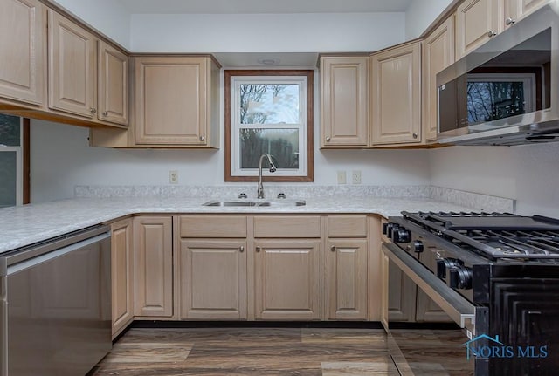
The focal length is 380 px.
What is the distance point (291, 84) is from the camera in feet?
10.7

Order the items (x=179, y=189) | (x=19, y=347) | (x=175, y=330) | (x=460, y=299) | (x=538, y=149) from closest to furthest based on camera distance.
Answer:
1. (x=460, y=299)
2. (x=19, y=347)
3. (x=538, y=149)
4. (x=175, y=330)
5. (x=179, y=189)

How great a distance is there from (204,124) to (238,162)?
1.65ft

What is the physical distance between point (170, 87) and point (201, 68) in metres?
0.28

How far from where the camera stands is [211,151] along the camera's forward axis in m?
3.22

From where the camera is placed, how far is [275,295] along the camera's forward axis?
8.39 feet

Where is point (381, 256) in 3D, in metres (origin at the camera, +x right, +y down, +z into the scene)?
(0.67, 0.45, 2.50)

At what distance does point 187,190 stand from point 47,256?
1.62 m

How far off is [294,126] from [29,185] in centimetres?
229

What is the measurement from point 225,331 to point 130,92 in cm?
192

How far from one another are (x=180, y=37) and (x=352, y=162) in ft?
5.73

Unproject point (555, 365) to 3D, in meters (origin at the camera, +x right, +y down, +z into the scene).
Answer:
(0.75, 0.48, 1.03)

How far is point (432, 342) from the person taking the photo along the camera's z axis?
1384 mm

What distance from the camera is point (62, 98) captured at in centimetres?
215

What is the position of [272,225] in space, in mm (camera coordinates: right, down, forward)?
(-50, 252, 2531)

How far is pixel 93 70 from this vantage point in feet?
8.14

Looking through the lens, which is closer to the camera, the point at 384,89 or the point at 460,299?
the point at 460,299

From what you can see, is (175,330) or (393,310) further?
(175,330)

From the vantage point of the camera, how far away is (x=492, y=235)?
1406mm

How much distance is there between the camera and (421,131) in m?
2.56

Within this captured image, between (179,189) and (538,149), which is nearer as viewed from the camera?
(538,149)

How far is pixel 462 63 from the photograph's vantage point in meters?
1.64

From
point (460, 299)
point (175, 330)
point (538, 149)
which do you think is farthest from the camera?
point (175, 330)
